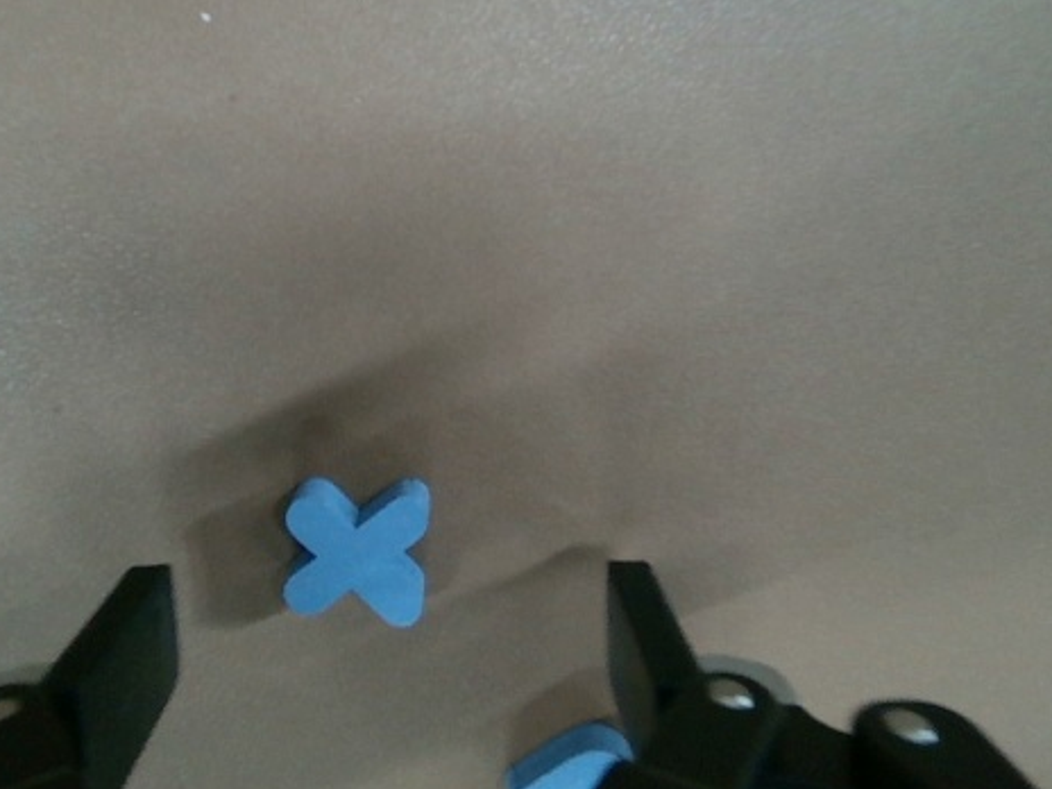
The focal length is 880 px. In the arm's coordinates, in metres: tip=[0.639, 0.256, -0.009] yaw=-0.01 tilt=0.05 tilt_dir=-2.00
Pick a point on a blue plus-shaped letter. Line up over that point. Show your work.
Blue plus-shaped letter: at (354, 545)
Where the gripper would land: (389, 590)
Error right in the picture ≈ -0.005 m
Error up in the picture ≈ 0.013 m
Picture right, in the arm's axes = (cos(yaw), sin(yaw)) = (cos(-0.01), sin(-0.01)) = (1.000, -0.010)
Picture up, in the arm's axes = (-sin(yaw), cos(yaw)) = (0.010, 1.000)
Move = error right × picture right + error up × picture up = -0.005 × (1.000, -0.010) + 0.013 × (0.010, 1.000) = (-0.005, 0.013) m
Goal = tip + move = (0.639, 0.256) + (-0.005, 0.013) = (0.634, 0.269) m
Distance to move = √((-0.005)² + 0.013²) = 0.014 m
Already lined up (within 0.02 m)? 0.014 < 0.02, so yes
